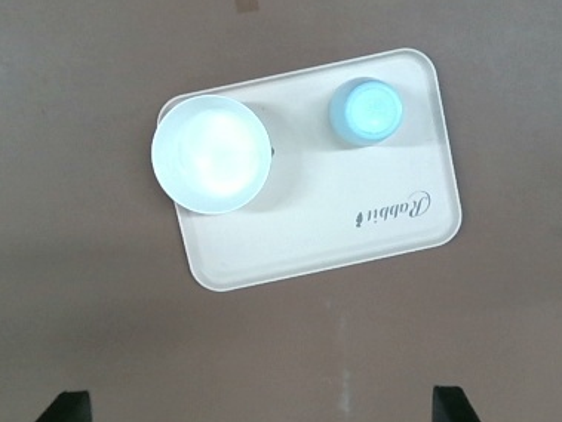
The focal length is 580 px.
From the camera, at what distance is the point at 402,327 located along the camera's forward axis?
65.7cm

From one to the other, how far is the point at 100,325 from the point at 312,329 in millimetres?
239

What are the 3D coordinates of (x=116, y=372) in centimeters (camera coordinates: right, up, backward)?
(-18.7, -18.3, -66.9)

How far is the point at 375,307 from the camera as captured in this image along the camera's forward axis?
654 millimetres

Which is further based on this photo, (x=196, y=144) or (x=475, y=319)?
(x=475, y=319)

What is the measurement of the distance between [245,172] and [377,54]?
0.627 ft

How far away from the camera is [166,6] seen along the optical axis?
60.7 centimetres

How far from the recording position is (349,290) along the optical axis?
0.65m

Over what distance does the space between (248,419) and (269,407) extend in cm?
2.8

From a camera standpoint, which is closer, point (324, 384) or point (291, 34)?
point (291, 34)

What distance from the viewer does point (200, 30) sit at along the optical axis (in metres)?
0.61

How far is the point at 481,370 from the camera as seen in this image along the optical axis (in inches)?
26.09

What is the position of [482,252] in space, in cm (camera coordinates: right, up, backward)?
(22.7, -4.7, -64.2)

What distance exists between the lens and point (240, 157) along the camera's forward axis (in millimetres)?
610

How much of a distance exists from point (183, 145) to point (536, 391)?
49.0 cm

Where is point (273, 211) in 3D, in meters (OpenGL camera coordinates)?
(-0.008, 0.000, -0.637)

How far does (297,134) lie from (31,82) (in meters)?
0.29

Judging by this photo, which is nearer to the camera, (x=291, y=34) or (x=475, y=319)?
(x=291, y=34)

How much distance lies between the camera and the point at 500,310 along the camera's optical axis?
65.2 cm

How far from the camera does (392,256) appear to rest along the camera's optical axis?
0.64m

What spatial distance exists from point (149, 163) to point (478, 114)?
0.36 meters
